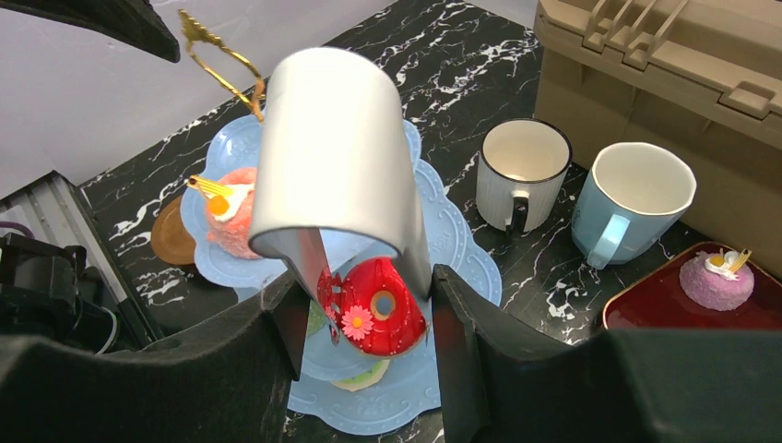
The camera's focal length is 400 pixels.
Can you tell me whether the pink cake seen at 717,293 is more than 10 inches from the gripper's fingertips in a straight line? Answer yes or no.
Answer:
Yes.
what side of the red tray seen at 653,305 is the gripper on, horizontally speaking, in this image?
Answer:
left
